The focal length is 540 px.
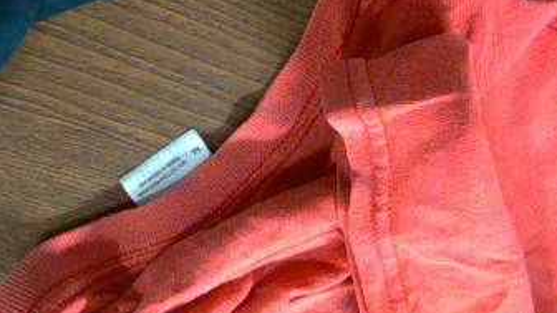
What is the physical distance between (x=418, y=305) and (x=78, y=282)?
0.124 metres

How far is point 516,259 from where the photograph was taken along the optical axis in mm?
201

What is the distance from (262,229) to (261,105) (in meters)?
0.045

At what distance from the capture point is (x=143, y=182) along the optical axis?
191mm

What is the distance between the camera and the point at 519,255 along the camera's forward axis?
0.663 ft

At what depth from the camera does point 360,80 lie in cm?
17.0

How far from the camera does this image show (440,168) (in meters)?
0.176

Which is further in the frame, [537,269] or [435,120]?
[537,269]

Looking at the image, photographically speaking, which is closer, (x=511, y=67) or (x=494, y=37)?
(x=494, y=37)

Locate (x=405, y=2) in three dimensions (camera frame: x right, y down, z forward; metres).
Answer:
(0.039, -0.048, 0.181)

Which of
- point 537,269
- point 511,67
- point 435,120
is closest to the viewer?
point 435,120

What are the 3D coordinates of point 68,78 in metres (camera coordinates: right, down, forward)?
(-0.071, -0.026, 0.174)

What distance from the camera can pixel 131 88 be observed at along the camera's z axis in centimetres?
18.3

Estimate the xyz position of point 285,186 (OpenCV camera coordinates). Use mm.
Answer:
(2, 11, 205)

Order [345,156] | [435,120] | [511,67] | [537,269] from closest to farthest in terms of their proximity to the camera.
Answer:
[435,120] < [345,156] < [511,67] < [537,269]

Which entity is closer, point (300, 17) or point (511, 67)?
point (300, 17)

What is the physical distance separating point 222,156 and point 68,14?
0.237ft

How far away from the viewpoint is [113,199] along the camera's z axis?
0.189m

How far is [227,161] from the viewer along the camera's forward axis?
0.198 m

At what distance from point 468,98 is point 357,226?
5.5 cm

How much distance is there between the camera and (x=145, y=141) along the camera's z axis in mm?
189

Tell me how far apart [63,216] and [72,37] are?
0.063 m

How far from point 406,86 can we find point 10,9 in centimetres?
11.6
